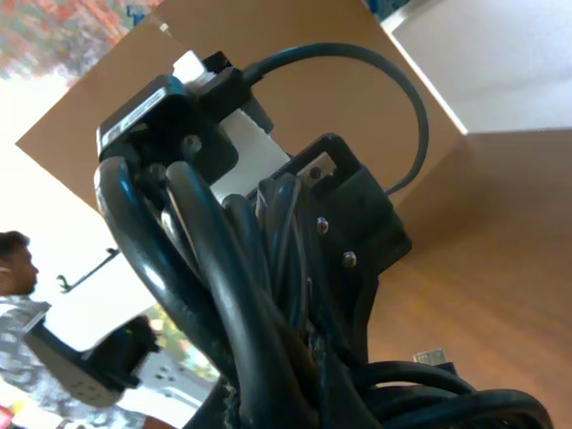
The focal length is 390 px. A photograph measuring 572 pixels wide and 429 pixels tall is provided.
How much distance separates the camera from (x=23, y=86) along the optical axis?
2363 millimetres

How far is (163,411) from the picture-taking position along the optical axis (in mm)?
447

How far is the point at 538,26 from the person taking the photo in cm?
65.4

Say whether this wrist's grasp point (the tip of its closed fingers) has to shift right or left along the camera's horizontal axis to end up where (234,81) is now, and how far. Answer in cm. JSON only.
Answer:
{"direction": "left", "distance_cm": 2.3}

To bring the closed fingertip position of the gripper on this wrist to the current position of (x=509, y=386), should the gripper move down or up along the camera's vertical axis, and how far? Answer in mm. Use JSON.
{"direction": "down", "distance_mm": 191}

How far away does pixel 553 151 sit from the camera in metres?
0.76

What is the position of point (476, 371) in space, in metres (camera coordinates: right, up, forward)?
(0.273, -0.225, 0.547)

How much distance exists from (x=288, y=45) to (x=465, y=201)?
559 mm

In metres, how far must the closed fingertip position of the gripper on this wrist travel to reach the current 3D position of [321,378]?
0.03

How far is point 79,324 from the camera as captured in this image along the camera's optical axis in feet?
1.25

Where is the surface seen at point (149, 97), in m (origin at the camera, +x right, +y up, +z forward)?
(-0.054, 0.046, 0.153)

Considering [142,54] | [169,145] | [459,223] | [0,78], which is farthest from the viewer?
[0,78]

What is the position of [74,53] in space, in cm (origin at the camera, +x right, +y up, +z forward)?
(-130.2, 99.5, 239.2)

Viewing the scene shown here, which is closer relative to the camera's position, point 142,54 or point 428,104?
point 142,54

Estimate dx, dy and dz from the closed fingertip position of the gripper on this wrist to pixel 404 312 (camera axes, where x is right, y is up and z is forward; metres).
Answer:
(0.229, -0.157, 0.653)

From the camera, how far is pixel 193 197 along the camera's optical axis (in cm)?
7.9

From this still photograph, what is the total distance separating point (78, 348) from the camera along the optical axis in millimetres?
396

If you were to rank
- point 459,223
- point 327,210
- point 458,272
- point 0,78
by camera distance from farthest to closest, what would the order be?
point 0,78
point 459,223
point 458,272
point 327,210

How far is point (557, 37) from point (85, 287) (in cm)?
79.7

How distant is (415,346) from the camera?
26.25 inches

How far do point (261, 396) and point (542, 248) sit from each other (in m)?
0.69

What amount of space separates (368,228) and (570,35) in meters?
0.68

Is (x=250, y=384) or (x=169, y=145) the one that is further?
(x=169, y=145)

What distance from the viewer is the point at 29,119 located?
2.40 meters

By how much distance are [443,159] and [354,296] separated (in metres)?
1.04

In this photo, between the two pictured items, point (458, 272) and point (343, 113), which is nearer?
point (458, 272)

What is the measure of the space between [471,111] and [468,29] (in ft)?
0.88
